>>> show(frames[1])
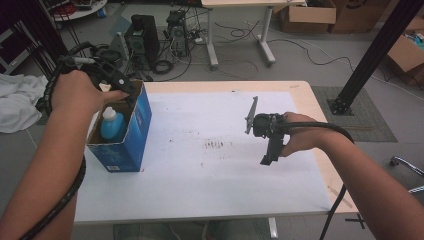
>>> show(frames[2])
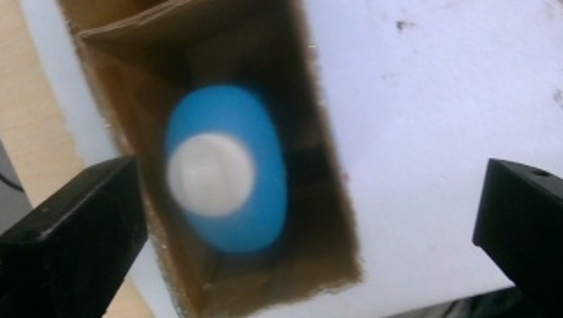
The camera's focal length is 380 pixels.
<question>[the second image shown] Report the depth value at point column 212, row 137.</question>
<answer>Point column 212, row 137 sits about 0.143 metres away.</answer>
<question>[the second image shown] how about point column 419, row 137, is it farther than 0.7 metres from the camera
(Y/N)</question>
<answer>N</answer>
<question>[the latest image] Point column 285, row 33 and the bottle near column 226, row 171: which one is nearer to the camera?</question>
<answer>Should be the bottle near column 226, row 171.</answer>
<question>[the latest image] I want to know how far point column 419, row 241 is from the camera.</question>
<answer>0.352 metres or so.</answer>
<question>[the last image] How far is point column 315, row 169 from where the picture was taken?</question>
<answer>Close to 0.339 metres.</answer>
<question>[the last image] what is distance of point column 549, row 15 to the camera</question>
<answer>About 0.308 metres from the camera.</answer>
